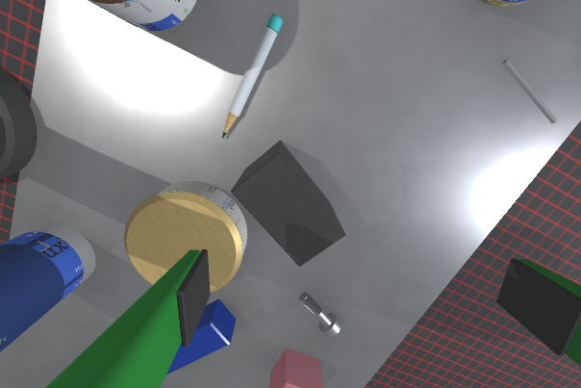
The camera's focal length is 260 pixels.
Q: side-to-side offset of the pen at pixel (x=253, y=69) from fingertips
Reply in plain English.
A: Should be 1.8 in to the left.
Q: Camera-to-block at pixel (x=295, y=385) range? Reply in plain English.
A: It's roughly 9.0 in from the lens.
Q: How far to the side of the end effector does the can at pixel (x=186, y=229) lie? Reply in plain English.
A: 3.6 in to the left, roughly.
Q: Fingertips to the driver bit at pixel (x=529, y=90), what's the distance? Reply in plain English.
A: That's about 7.8 in.
